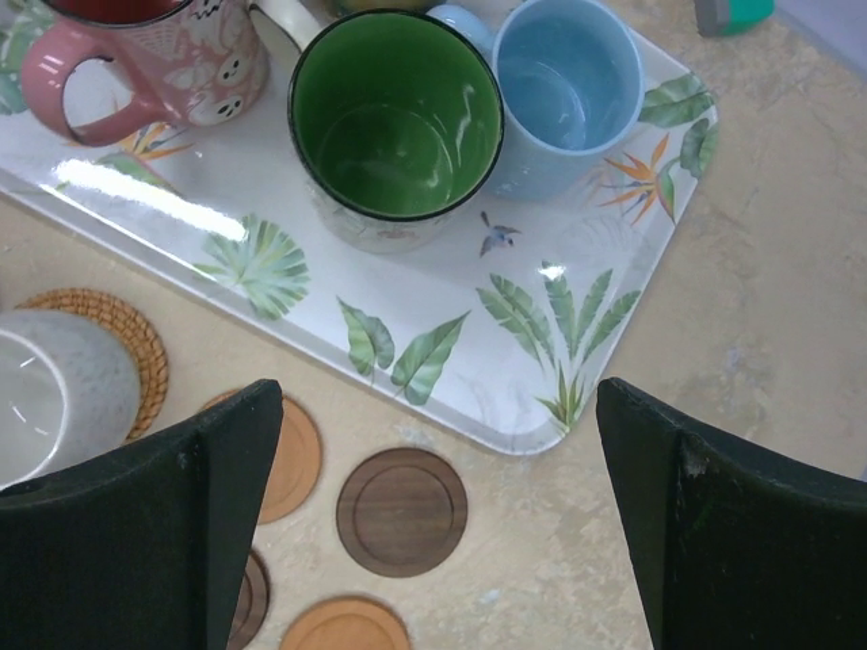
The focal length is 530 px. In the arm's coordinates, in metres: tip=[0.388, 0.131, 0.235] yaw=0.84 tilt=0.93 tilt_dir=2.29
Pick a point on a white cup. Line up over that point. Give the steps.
White cup: at (71, 392)
Where the gripper would land: (388, 364)
Gap right in the image: about -0.156 m
Gap up in the image: about -0.010 m
Image right, in the arm's axes = (cos(yaw), sin(yaw)) = (cos(0.84), sin(0.84)) = (0.667, 0.745)
Image up, in the arm's axes = (-sin(yaw), cos(yaw)) = (-0.745, 0.667)
Move = gap right * image right + gap up * image up = -0.156 * (0.667, 0.745) + (-0.010) * (-0.745, 0.667) = (-0.097, -0.123) m
New position = tip + move = (0.388, 0.131) + (-0.097, -0.123) = (0.291, 0.008) m
Distance to move = sqrt((-0.097)^2 + (-0.123)^2) = 0.157 m
Lined up already (within 0.02 m)? 0.157 >= 0.02, so no
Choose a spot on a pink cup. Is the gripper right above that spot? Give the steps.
Pink cup: at (194, 61)
Where the gripper would land: (388, 364)
Gap right in the image: about -0.102 m
Gap up in the image: about 0.151 m
Image right, in the arm's axes = (cos(yaw), sin(yaw)) = (cos(0.84), sin(0.84)) = (0.667, 0.745)
Image up, in the arm's axes = (-sin(yaw), cos(yaw)) = (-0.745, 0.667)
Move = gap right * image right + gap up * image up = -0.102 * (0.667, 0.745) + 0.151 * (-0.745, 0.667) = (-0.181, 0.025) m
New position = tip + move = (0.388, 0.131) + (-0.181, 0.025) = (0.207, 0.156) m
Distance to move = sqrt((-0.181)^2 + 0.025^2) = 0.183 m
Lined up (within 0.02 m)? 0.183 >= 0.02, so no
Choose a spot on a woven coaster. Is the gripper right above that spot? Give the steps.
Woven coaster: at (106, 310)
Where the gripper would land: (388, 364)
Gap right in the image: about -0.178 m
Gap up in the image: about 0.034 m
Image right, in the arm's axes = (cos(yaw), sin(yaw)) = (cos(0.84), sin(0.84)) = (0.667, 0.745)
Image up, in the arm's axes = (-sin(yaw), cos(yaw)) = (-0.745, 0.667)
Move = gap right * image right + gap up * image up = -0.178 * (0.667, 0.745) + 0.034 * (-0.745, 0.667) = (-0.144, -0.110) m
New position = tip + move = (0.388, 0.131) + (-0.144, -0.110) = (0.244, 0.021) m
Distance to move = sqrt((-0.144)^2 + (-0.110)^2) = 0.181 m
Lined up (within 0.02 m)? 0.181 >= 0.02, so no
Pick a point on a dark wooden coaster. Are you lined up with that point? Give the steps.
Dark wooden coaster: at (401, 504)
Where the gripper would land: (388, 364)
Gap right in the image: about 0.010 m
Gap up in the image: about -0.096 m
Image right, in the arm's axes = (cos(yaw), sin(yaw)) = (cos(0.84), sin(0.84)) = (0.667, 0.745)
Image up, in the arm's axes = (-sin(yaw), cos(yaw)) = (-0.745, 0.667)
Move = gap right * image right + gap up * image up = 0.010 * (0.667, 0.745) + (-0.096) * (-0.745, 0.667) = (0.078, -0.057) m
New position = tip + move = (0.388, 0.131) + (0.078, -0.057) = (0.466, 0.074) m
Distance to move = sqrt(0.078^2 + (-0.057)^2) = 0.097 m
Lined up (within 0.02 m)? 0.097 >= 0.02, so no
